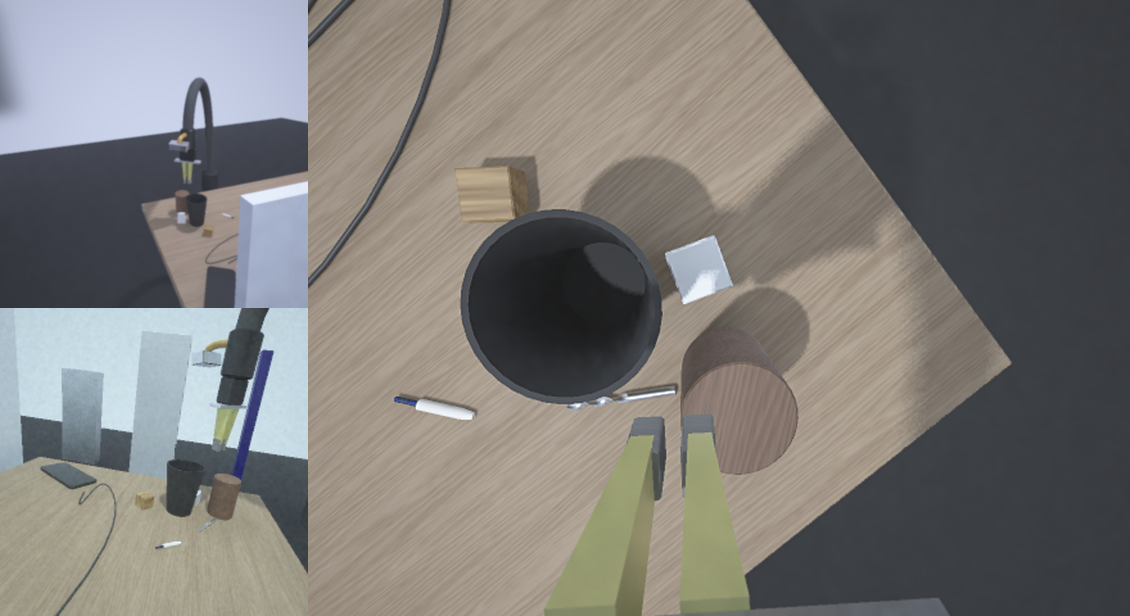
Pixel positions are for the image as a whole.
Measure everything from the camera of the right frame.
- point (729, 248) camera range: 29.3 cm
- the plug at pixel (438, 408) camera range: 28.9 cm
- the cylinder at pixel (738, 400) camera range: 22.1 cm
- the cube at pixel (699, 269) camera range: 26.4 cm
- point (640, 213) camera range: 28.6 cm
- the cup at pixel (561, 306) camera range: 27.6 cm
